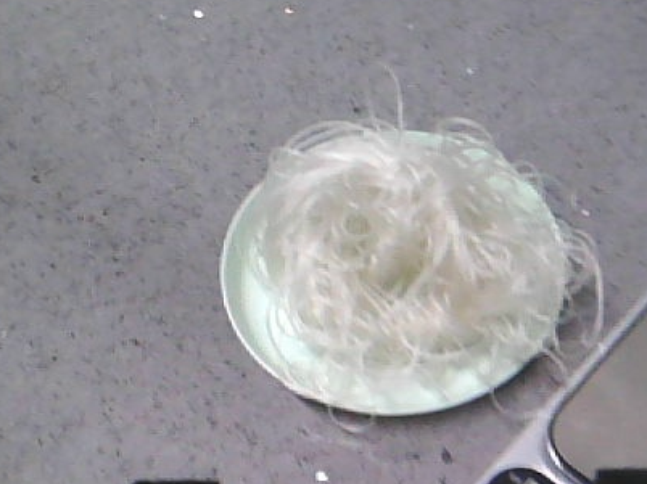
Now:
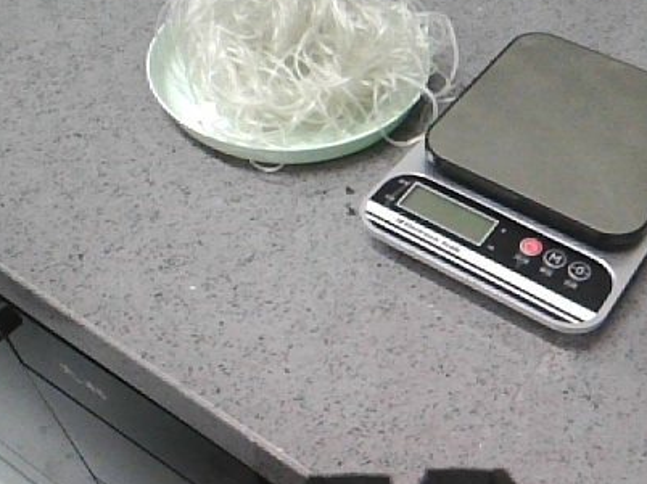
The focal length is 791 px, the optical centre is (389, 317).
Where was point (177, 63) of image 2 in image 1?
[258, 250]
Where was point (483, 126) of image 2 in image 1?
[624, 414]
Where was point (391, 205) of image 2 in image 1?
out of view
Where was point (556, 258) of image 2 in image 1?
out of view
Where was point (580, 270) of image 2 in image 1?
out of view
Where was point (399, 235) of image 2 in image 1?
out of view
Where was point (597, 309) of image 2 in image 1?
out of view
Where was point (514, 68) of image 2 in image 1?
out of view
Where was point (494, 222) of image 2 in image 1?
out of view
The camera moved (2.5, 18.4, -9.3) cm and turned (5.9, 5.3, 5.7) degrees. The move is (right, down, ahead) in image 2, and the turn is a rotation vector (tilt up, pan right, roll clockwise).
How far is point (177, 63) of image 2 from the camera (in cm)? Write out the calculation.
Match in image 1: (258, 250)
Lens distortion: small
Without the rotation = (258, 250) rotated by (-5.9, -5.3, -5.7) degrees = (180, 348)
Shift in y = 348 - 63 = 285 px
Pixels from centre = 348 - 317 = 31 px
Depth = (focal length * move down - pixels from centre * move ahead) / shift = (791 * 18.4 - 31 * (-9.3)) / 285 = (14554.4 - (-288.3)) / 285 = 14842.7 / 285 = 52.1 cm
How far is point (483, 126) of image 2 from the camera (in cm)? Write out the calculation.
Match in image 1: (624, 414)
Lens distortion: small
Without the rotation = (624, 414) rotated by (-5.9, -5.3, -5.7) degrees = (562, 474)
Shift in y = 474 - 126 = 348 px
Pixels from centre = 474 - 317 = 157 px
Depth = (focal length * move down - pixels from centre * move ahead) / shift = (791 * 18.4 - 157 * (-9.3)) / 348 = (14554.4 - (-1460.1)) / 348 = 16014.5 / 348 = 46.0 cm
